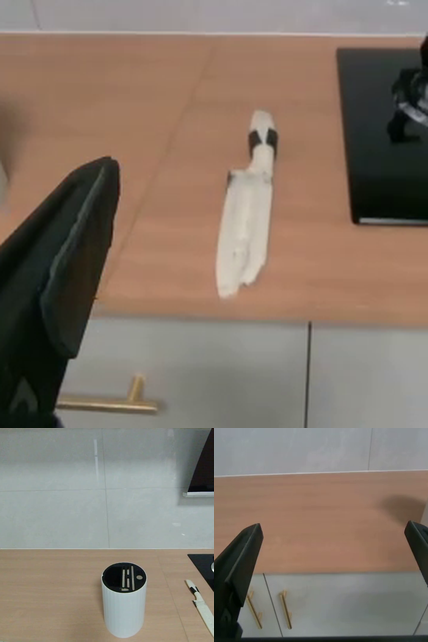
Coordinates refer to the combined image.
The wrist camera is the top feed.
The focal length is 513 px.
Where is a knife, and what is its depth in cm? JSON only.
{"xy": [250, 204], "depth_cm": 43.6}
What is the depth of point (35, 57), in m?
0.735
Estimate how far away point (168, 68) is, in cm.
70.0
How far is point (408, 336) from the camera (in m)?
0.418
